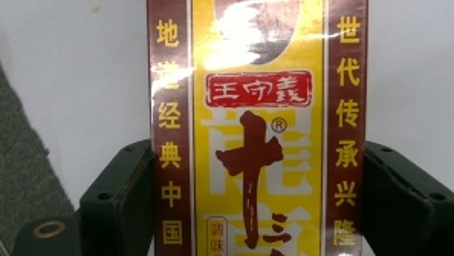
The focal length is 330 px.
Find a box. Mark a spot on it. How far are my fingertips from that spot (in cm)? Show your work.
Where the fingertips would meet: at (248, 166), depth ≈ 11.4 cm
Box: at (257, 22), depth ≈ 7.9 cm
Forward = object depth − fingertip depth = 7.9 − 11.4 = -3.5 cm
Right of the fingertips ≈ -0.1 cm
Down from the fingertips ≈ -3.6 cm
Total distance = √(forward² + right² + down²) = √((-3.5)² + (-0.1)² + (-3.6)²) = 5.0 cm
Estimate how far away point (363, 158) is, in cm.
8.1
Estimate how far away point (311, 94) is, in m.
0.08
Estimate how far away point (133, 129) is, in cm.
12.1
